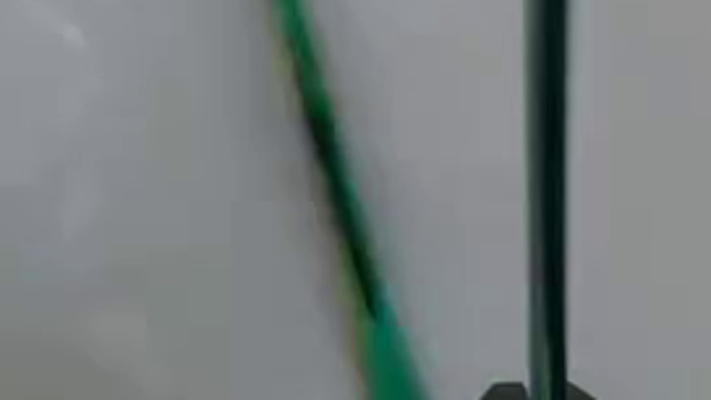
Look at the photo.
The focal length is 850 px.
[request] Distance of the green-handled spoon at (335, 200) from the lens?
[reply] Maybe 13.0 centimetres.
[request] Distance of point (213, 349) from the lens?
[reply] Maybe 13.1 centimetres.
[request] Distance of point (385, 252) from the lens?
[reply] Maybe 13.3 centimetres.
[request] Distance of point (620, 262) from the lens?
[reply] Maybe 13.9 centimetres.
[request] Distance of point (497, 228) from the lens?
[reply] Maybe 13.5 centimetres.
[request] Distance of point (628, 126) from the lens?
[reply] Maybe 13.6 centimetres.
